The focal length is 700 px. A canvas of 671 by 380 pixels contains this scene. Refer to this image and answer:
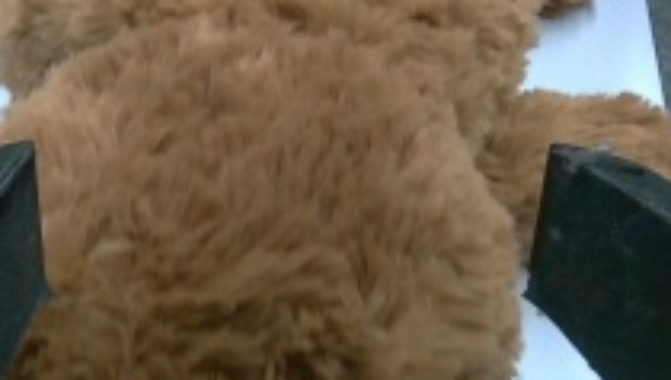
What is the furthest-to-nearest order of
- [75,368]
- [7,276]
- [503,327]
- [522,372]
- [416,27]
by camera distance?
1. [522,372]
2. [416,27]
3. [503,327]
4. [75,368]
5. [7,276]

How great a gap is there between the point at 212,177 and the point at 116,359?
3.6 cm

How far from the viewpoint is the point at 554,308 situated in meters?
0.104

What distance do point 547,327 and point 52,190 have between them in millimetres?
167

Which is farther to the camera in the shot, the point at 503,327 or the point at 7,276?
the point at 503,327

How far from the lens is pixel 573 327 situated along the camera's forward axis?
100 millimetres

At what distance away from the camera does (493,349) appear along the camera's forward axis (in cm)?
13.8

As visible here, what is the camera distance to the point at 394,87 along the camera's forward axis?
0.487 feet

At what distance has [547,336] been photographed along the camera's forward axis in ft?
0.770

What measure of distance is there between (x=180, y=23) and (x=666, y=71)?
1.219m

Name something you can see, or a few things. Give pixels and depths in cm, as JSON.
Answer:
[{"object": "bear", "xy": [301, 75], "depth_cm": 14.2}]

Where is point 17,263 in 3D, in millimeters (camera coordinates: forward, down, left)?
(85, 10, 41)

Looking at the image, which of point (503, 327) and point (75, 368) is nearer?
point (75, 368)

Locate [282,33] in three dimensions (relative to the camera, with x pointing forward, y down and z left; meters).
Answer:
(0.156, -0.036, 0.012)

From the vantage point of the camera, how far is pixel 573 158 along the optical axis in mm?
99

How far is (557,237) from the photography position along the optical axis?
0.102 meters

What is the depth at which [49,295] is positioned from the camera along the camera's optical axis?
0.389 feet

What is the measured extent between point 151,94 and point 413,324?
0.068m
